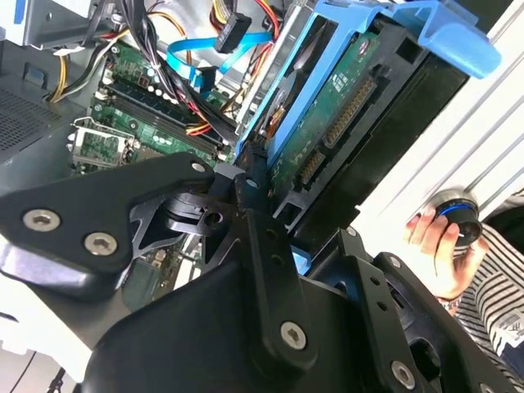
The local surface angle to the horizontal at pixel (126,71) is 2 deg.
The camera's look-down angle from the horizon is 58 deg.
